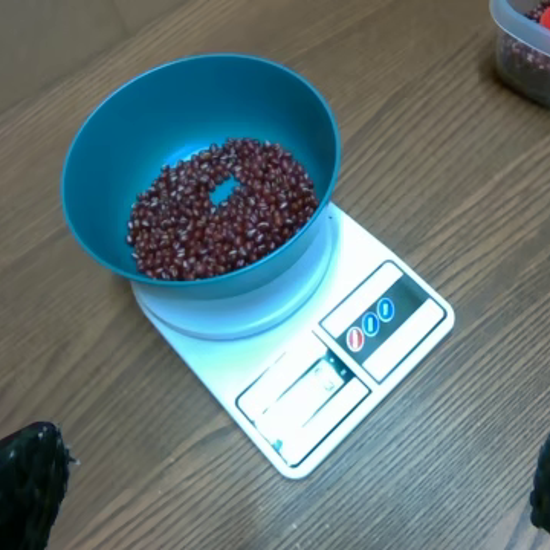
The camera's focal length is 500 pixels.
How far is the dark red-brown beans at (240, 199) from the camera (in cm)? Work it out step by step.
Physical span ≈ 12.8 cm
Edges: (132, 251), (304, 170)
Apparent span = √((304 − 132)² + (251 − 170)²) = 190 px
Distance = focal length × physical span ÷ apparent span = 500 × 12.8 ÷ 190 = 33.7 cm
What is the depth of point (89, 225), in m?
0.30
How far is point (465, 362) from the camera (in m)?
0.33
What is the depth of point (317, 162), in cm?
33.1
